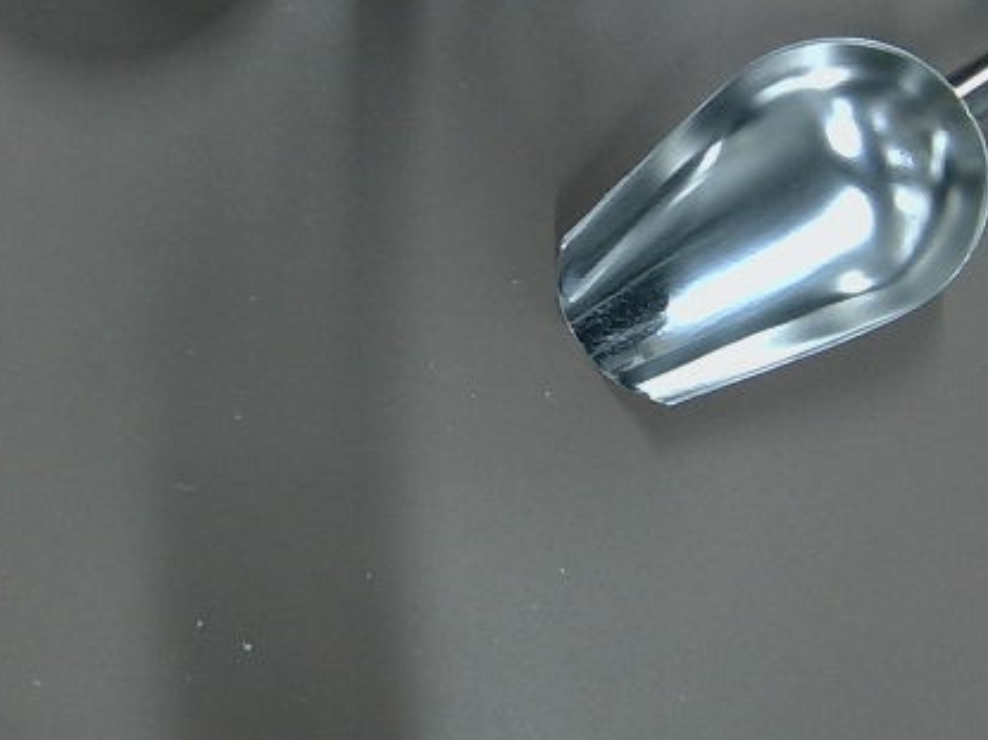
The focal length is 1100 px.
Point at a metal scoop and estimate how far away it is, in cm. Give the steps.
Location: (815, 203)
Edges: (837, 38), (942, 286)
Size in pixels = √((942 − 837)² + (286 − 38)²) = 269 px
Actual size ≈ 9.1 cm
Distance = focal length × actual size / size in pixels = 1100 × 9.1 / 269 = 37.2 cm
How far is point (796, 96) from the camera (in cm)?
38.2
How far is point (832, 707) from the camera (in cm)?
38.9
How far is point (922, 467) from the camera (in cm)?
39.5
